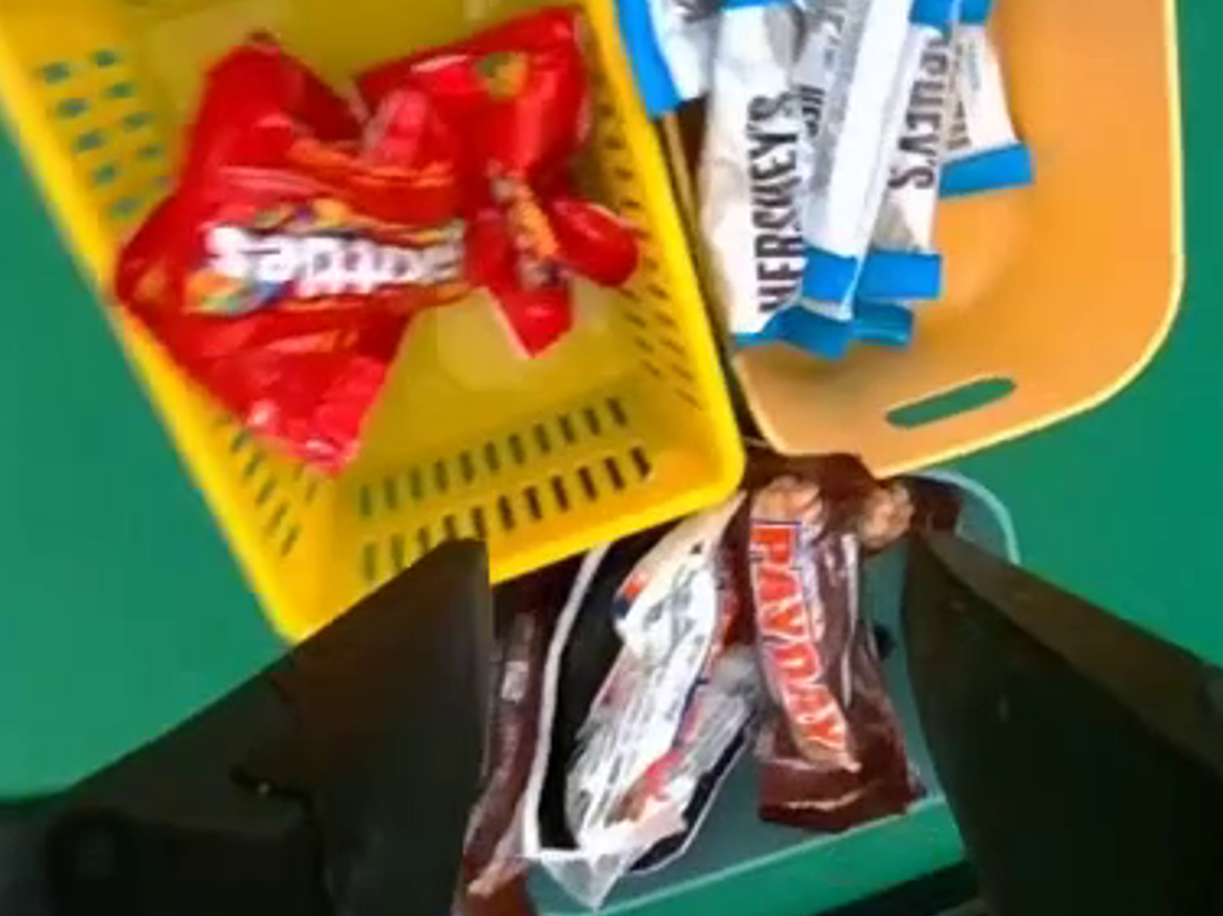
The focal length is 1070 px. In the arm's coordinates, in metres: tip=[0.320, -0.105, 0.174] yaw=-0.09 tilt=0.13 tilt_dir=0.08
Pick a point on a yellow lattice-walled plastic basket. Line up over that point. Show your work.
Yellow lattice-walled plastic basket: pixel (135, 8)
Spot straight below the gripper: (553, 291)
Error right in the picture ≈ -0.087 m
Error up in the picture ≈ 0.062 m
Picture right, in the arm's axes = (cos(yaw), sin(yaw)) = (cos(-0.09), sin(-0.09)) = (0.996, -0.090)
Picture up, in the arm's axes = (-sin(yaw), cos(yaw)) = (0.090, 0.996)
Move = error right × picture right + error up × picture up = -0.087 × (0.996, -0.090) + 0.062 × (0.090, 0.996) = (-0.081, 0.070) m
Goal = tip + move = (0.320, -0.105) + (-0.081, 0.070) = (0.239, -0.035) m
Length of the move = √((-0.081)² + 0.070²) = 0.107 m
Lined up already (within 0.02 m)? 0.107 ≥ 0.02, so no
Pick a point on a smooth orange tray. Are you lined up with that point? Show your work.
Smooth orange tray: pixel (1100, 197)
Spot straight below the gripper: (553, 291)
Error right in the picture ≈ 0.132 m
Error up in the picture ≈ 0.021 m
Picture right, in the arm's axes = (cos(yaw), sin(yaw)) = (cos(-0.09), sin(-0.09)) = (0.996, -0.090)
Picture up, in the arm's axes = (-sin(yaw), cos(yaw)) = (0.090, 0.996)
Move = error right × picture right + error up × picture up = 0.132 × (0.996, -0.090) + 0.021 × (0.090, 0.996) = (0.133, 0.009) m
Goal = tip + move = (0.320, -0.105) + (0.133, 0.009) = (0.453, -0.096) m
Length of the move = √(0.133² + 0.009²) = 0.133 m
Lined up (within 0.02 m)? 0.133 ≥ 0.02, so no
